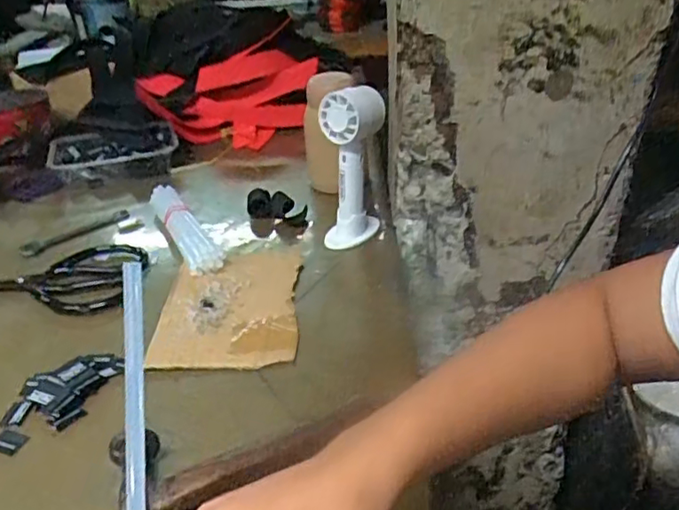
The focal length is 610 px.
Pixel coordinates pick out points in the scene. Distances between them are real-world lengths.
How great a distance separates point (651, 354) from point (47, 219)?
70.1 cm

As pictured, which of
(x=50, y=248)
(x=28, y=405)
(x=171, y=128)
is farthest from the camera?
(x=171, y=128)

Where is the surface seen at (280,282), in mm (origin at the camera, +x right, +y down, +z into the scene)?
(-58, 28, 596)

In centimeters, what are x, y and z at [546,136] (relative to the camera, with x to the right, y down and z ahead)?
(18.2, -10.4, 53.4)

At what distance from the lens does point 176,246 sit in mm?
657

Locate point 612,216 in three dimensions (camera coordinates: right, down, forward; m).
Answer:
(0.257, -0.036, 0.570)

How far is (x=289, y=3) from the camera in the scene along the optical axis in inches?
58.45

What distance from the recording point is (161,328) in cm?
53.2

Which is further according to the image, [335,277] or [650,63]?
[335,277]

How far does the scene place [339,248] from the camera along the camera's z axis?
65.8cm

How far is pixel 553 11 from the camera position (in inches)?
18.81

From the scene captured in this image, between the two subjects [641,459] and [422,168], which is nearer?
[422,168]

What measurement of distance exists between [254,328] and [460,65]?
287 mm

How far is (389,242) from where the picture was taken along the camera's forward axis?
26.95 inches

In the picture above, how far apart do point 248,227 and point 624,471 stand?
549 millimetres

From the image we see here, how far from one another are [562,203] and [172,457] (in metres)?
0.40

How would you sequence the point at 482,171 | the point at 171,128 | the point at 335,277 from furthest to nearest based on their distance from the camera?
the point at 171,128, the point at 335,277, the point at 482,171

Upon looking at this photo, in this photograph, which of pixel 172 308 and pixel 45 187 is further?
pixel 45 187

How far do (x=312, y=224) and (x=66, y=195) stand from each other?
0.35 m

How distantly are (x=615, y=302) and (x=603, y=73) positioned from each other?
21.8 centimetres

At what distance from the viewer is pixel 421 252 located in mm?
673

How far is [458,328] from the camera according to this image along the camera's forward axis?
2.144 ft

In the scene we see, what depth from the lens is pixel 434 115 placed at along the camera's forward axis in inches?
20.74
